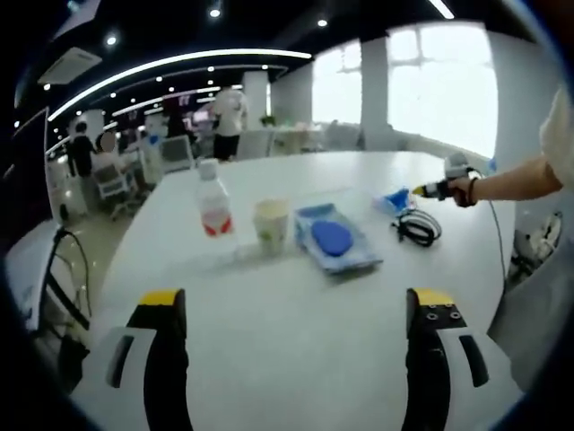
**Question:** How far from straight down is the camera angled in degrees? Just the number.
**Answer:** 61

